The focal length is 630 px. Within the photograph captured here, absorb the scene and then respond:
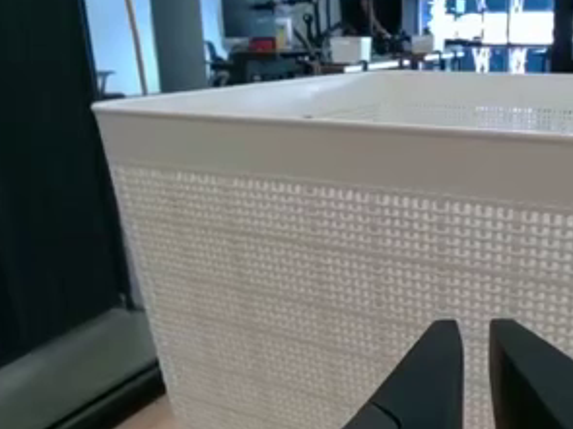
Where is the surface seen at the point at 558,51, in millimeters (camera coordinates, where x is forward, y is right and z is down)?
(1126, 513, -312)

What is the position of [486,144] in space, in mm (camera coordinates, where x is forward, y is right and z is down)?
(198, 65, -23)

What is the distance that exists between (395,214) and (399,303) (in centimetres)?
3.7

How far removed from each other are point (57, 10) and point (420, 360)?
234.3 cm

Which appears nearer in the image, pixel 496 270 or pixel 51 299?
pixel 496 270

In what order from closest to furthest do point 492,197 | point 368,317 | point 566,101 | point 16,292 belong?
point 492,197
point 368,317
point 566,101
point 16,292

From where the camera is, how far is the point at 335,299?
0.253m

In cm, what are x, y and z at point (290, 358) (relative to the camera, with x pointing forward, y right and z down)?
(27.6, 0.3, 6.2)

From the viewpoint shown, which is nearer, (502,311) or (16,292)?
(502,311)

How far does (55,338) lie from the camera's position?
2.264 meters

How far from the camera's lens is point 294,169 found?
24.1cm

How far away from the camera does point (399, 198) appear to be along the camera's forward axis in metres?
0.223

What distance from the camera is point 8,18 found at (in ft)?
6.806

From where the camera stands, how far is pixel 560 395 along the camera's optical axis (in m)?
0.070

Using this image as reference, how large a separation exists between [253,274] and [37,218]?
2.068m

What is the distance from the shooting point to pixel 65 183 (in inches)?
89.22

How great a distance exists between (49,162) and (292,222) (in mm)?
2111

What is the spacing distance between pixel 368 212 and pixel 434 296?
0.130 feet

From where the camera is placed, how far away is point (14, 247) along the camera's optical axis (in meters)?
2.128

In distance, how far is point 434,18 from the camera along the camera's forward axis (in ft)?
15.533

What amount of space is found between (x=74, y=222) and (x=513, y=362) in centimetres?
234.2

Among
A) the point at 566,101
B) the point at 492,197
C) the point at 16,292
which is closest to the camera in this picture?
the point at 492,197

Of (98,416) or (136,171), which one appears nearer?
(136,171)
